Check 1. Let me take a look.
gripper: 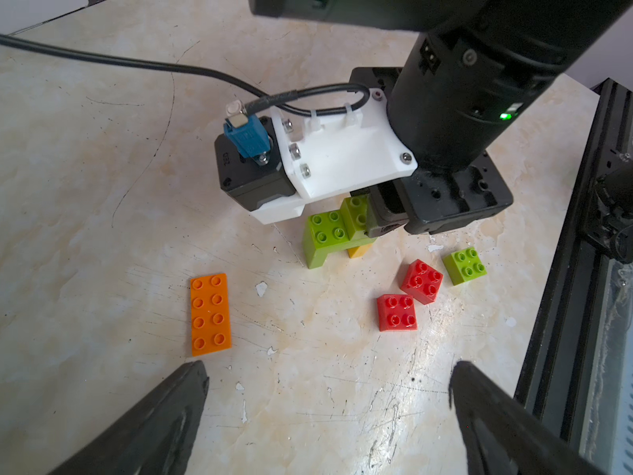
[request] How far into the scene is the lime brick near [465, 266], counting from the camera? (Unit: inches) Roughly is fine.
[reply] 11 in
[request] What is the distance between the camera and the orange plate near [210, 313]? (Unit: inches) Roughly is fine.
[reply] 10 in
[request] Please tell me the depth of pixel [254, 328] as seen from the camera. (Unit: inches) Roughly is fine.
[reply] 10 in
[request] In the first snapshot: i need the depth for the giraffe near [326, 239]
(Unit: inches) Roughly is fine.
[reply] 9 in
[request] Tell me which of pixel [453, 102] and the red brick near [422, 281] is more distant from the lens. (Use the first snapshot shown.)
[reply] the red brick near [422, 281]
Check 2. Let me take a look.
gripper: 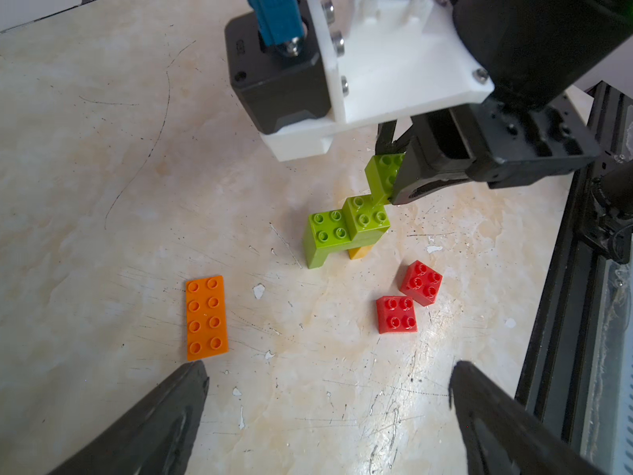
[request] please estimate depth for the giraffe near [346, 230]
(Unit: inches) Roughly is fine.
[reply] 9 in
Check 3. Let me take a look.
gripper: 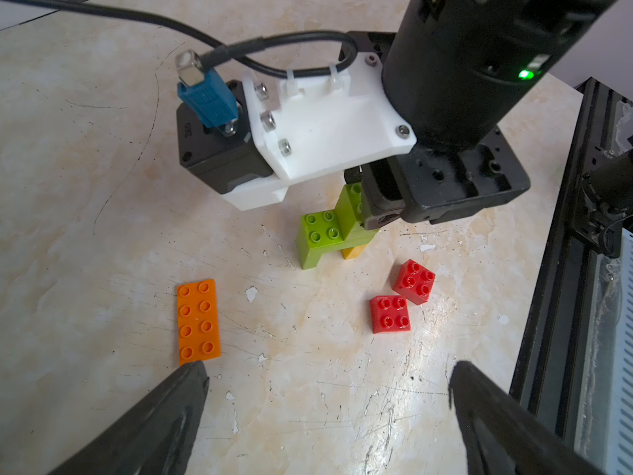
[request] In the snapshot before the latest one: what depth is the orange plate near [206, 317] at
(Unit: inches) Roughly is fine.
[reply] 9 in
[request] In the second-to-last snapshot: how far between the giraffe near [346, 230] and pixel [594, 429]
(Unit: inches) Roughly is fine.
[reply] 12 in
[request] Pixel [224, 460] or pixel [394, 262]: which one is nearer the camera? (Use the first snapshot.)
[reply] pixel [224, 460]
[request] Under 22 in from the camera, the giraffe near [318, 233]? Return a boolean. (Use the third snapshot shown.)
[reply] true
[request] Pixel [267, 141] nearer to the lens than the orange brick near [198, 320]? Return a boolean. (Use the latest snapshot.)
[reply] true
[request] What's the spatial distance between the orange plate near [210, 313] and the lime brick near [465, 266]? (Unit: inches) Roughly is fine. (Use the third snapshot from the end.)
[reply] 10 in
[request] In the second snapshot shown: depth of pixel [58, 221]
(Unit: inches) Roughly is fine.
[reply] 10 in
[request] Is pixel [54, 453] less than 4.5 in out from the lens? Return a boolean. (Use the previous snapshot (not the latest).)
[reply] false
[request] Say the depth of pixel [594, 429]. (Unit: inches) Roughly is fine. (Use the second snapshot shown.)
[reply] 10 in
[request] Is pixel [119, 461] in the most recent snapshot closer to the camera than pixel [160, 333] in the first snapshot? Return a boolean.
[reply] true
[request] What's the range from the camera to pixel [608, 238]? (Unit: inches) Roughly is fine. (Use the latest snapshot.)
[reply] 14 in
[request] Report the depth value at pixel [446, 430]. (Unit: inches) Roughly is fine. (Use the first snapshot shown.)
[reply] 10 in
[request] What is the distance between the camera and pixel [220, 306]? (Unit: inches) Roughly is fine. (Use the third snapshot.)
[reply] 10 in
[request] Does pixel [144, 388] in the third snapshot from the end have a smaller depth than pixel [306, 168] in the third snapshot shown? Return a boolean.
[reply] false
